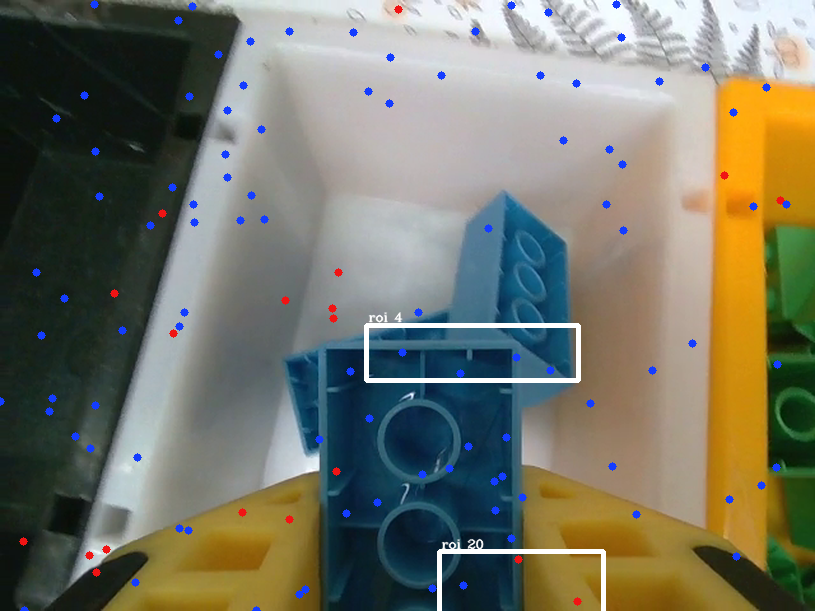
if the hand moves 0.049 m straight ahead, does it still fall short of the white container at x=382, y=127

yes

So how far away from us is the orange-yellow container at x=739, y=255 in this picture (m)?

The orange-yellow container at x=739, y=255 sits 0.108 m from the camera.

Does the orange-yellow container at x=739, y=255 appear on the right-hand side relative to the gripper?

yes

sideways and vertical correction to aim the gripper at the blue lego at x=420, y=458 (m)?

Aligning the claw with the blue lego at x=420, y=458 in the gripper's frame takes 0.000 m right and 0.015 m up.

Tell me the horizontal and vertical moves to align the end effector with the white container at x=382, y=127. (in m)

To face the white container at x=382, y=127 head-on, the hand should translate 0.009 m left and 0.057 m up.

